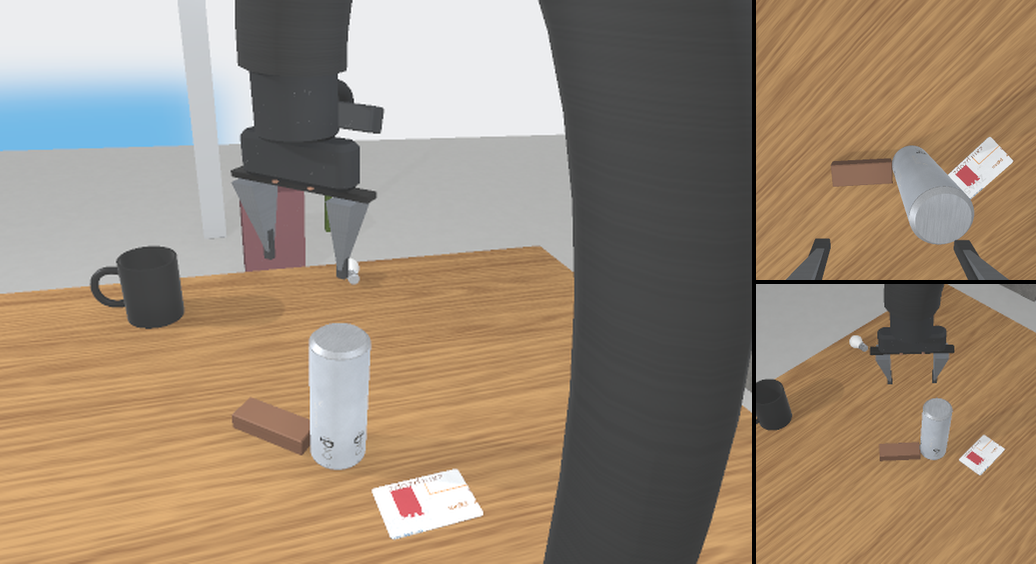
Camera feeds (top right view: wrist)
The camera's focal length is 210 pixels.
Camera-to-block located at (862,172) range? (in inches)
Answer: Its depth is about 10.8 in.
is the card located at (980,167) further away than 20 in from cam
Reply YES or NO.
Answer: NO
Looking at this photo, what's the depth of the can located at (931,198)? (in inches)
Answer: It's about 6.5 in away.
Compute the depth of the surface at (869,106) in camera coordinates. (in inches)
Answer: About 10.8 in.
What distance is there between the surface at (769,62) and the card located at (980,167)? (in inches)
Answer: Close to 12.5 in.
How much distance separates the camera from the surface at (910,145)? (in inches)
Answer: The camera is 11.4 in from the surface at (910,145).
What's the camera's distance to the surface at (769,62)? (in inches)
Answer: It's roughly 9.7 in from the lens.
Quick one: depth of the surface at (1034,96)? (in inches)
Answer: Approximately 11.9 in.
